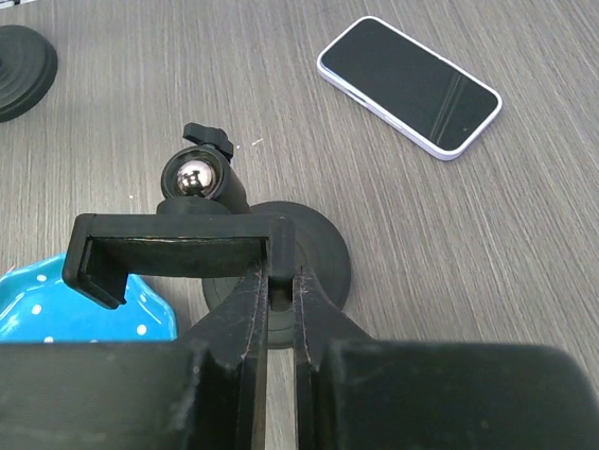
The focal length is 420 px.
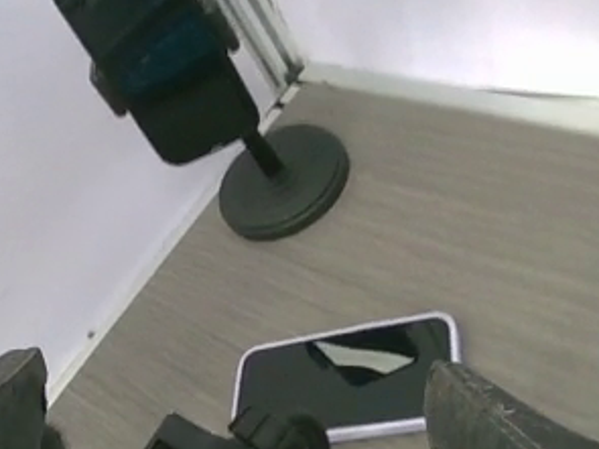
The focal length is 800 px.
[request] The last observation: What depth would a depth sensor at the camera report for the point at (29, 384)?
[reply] 134mm
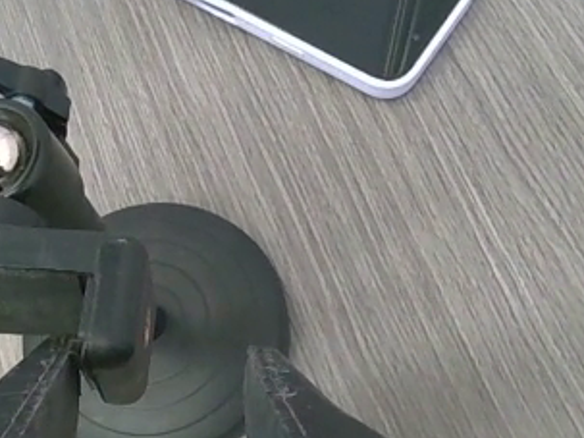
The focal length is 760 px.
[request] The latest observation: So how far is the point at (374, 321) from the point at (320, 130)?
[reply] 90mm
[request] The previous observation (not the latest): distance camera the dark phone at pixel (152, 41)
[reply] 492mm
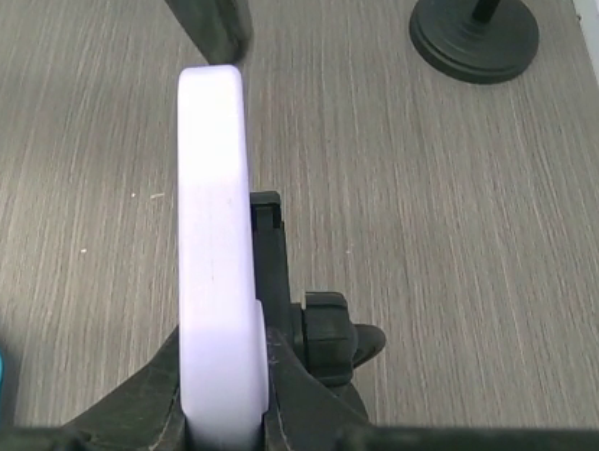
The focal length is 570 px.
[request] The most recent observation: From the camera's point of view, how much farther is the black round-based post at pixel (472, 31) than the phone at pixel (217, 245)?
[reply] 426mm
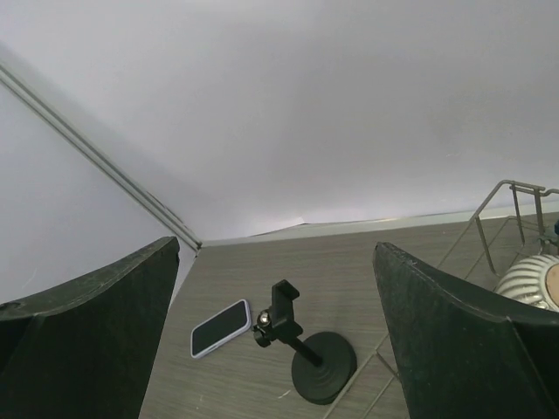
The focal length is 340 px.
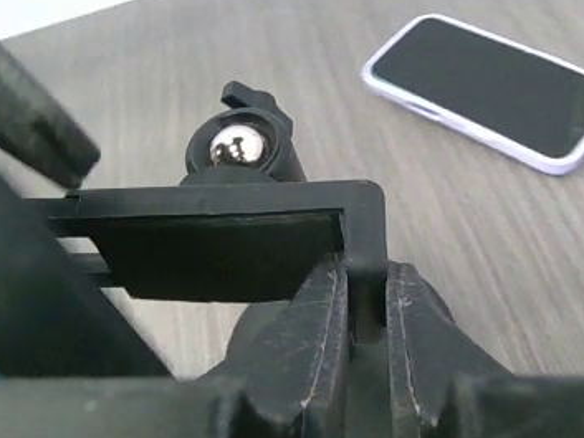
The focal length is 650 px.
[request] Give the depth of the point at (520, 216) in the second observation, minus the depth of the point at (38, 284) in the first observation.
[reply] 214mm
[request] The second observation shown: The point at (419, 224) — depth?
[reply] 569mm
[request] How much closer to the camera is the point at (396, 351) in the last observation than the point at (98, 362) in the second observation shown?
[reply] 529mm
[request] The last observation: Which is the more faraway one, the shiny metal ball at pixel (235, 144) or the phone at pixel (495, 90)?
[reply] The phone
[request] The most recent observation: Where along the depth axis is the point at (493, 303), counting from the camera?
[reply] 313mm
